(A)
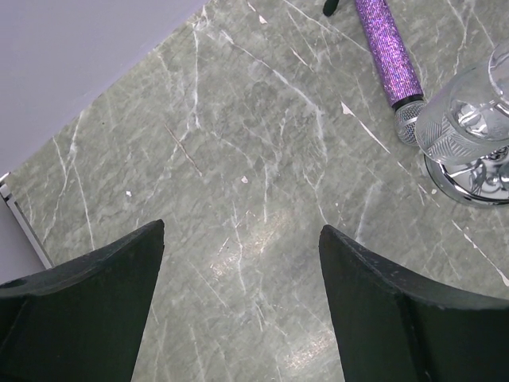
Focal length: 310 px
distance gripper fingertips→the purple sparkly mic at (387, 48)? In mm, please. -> From the fingertips, the distance to the purple sparkly mic at (387, 48) comes to 384 mm.
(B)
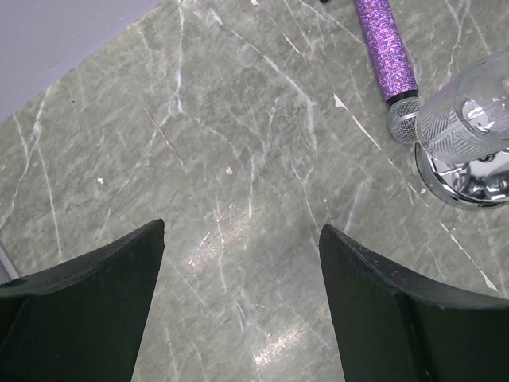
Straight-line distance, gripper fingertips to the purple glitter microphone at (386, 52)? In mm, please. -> The Euclidean distance from the gripper fingertips to the purple glitter microphone at (386, 52) is 360 mm.
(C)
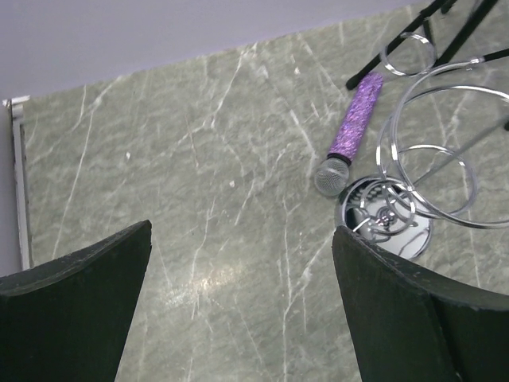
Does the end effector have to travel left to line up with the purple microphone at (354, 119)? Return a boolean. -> False
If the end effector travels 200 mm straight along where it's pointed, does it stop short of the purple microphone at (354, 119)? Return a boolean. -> True
